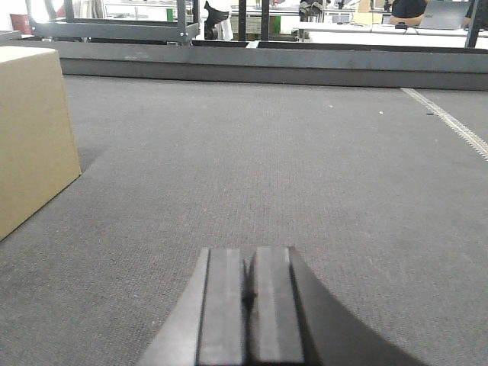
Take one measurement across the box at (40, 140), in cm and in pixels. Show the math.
Physical size ~ 16.6 cm
Edge pixels: (40, 48), (40, 207)
Apparent size = 207 - 48 = 159 px
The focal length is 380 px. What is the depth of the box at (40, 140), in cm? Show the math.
Distance from the camera = focal length * physical size / apparent size = 380 * 16.6 / 159 = 39.7 cm
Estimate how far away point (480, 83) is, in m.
0.861
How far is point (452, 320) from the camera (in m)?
0.273
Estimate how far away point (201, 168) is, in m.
0.496
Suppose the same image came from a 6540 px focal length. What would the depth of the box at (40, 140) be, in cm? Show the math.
Distance from the camera = focal length * physical size / apparent size = 6540 * 16.6 / 159 = 682.8 cm
